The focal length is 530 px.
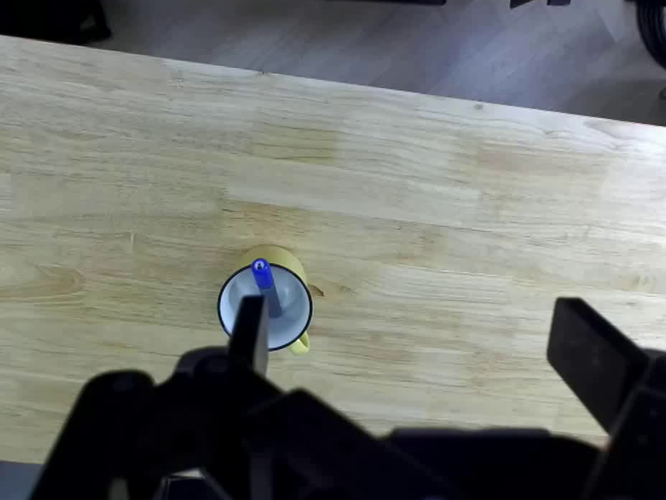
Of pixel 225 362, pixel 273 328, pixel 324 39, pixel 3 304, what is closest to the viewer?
pixel 225 362

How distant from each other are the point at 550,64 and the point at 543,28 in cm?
9.4

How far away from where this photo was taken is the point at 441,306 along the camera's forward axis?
63.8cm

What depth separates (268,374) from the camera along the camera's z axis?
65.0cm

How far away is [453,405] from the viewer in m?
0.68

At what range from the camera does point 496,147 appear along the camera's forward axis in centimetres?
58.5

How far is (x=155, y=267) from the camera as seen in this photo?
599mm

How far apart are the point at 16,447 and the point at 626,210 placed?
2.608ft

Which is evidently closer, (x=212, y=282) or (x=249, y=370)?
(x=249, y=370)

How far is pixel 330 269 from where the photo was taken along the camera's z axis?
0.61 metres

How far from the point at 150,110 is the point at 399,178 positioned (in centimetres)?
27.7

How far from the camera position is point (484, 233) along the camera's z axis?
61.4cm

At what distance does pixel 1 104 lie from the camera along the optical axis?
0.53 meters

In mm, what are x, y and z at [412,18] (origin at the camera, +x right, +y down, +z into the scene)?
(207, -606, 1395)

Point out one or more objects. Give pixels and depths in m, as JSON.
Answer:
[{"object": "short blue marker", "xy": [264, 280], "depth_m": 0.503}, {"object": "wood-grain table", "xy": [397, 207], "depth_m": 0.598}, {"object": "pale-yellow mug", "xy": [295, 308], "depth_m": 0.537}]

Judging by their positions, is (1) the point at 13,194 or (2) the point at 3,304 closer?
(1) the point at 13,194

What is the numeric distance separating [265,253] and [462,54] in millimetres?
1080

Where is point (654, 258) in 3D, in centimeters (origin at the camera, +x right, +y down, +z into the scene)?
(37.7, 1.0, 63.6)
